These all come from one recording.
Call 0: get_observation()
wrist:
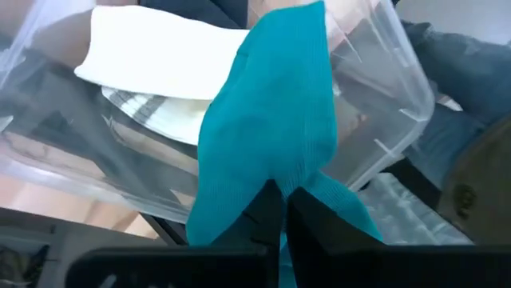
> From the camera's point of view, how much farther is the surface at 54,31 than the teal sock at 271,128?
Depth-wise, the surface at 54,31 exceeds the teal sock at 271,128 by 10.8 cm.
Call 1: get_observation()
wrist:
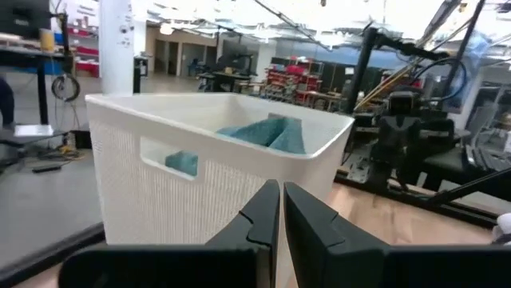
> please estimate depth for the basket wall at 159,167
The camera sees the basket wall at 159,167 at a depth of 27.3 cm.
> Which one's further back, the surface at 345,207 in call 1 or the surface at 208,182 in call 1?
In terms of distance to the camera, between the surface at 345,207 in call 1 and the surface at 208,182 in call 1 the larger belongs to the surface at 345,207 in call 1.
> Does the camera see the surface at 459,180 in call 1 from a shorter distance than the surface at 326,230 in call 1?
No.
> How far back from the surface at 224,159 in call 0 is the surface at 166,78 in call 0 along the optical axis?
Seen from the camera, the surface at 166,78 in call 0 lies further off than the surface at 224,159 in call 0 by about 8.2 cm.
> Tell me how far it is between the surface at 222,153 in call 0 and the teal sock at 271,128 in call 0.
As the crow flies, the surface at 222,153 in call 0 to the teal sock at 271,128 in call 0 is 2.5 cm.
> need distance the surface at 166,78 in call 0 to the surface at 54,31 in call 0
The estimated distance from the surface at 54,31 in call 0 to the surface at 166,78 in call 0 is 11.4 cm.
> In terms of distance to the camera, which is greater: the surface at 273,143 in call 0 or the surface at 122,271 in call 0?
Of the two, the surface at 273,143 in call 0 and the surface at 122,271 in call 0, the farther is the surface at 273,143 in call 0.
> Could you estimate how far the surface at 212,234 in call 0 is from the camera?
The distance between the lens and the surface at 212,234 in call 0 is 11.3 cm.
